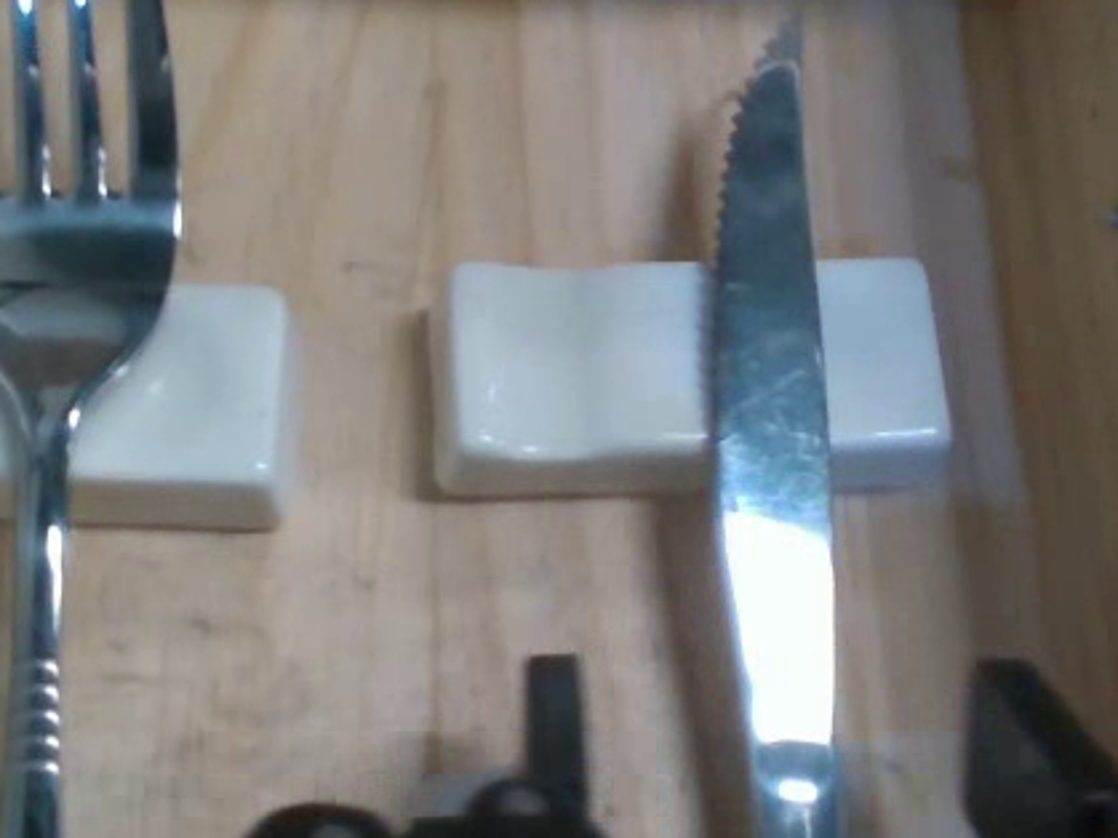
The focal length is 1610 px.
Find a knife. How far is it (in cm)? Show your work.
Location: (775, 447)
Edges: (713, 511), (828, 507)
Span in the image = sqrt((828 - 713)**2 + (511 - 507)**2) = 115 px
Real span ~ 1.6 cm
Depth = focal length * real span / span in the image = 1610 * 1.6 / 115 = 22.4 cm
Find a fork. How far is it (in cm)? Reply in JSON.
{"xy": [46, 366], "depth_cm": 22.4}
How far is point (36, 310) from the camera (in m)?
0.224
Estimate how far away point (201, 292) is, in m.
0.234
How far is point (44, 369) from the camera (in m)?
0.223
